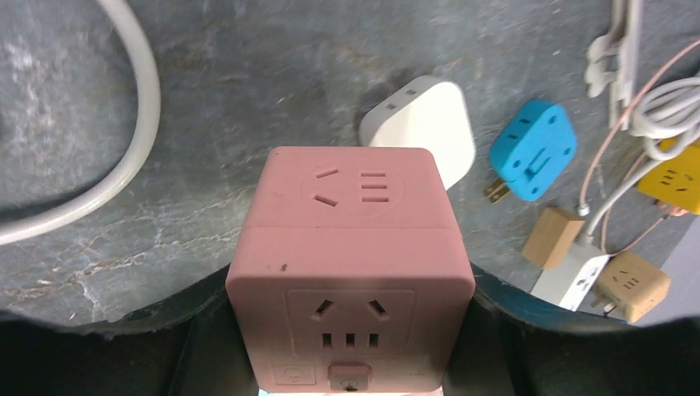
Prompt: Reading the image from left to right, which do you come to first, the white power strip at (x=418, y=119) or the yellow plug at (x=669, y=183)?
Response: The white power strip.

Prompt: If a robot mixed up left and right and fetched what it thought was the left one of the yellow plug at (x=669, y=183) and the blue plug at (x=533, y=148) in this image, which would it bring, the yellow plug at (x=669, y=183) or the blue plug at (x=533, y=148)?
Response: The yellow plug.

Prompt: Would the yellow plug at (x=669, y=183) have a bigger row number than the white power strip in an image array where row 0 is the top?
Response: Yes.

Prompt: If the arm must stay on the far side of the blue plug at (x=533, y=148) from the white power strip, which side of the blue plug at (x=533, y=148) should it be on, right or left?
Response: Right.

Prompt: Suppose the lens is sharp at the distance of the white power strip. Is the yellow plug at (x=669, y=183) blurry from being in front of the focus or behind the focus?
Response: Behind the focus.

Prompt: Trimming the image upward from its lower edge, which of the yellow plug at (x=669, y=183) or the white power strip is the last to be trimmed off?
Response: The white power strip.

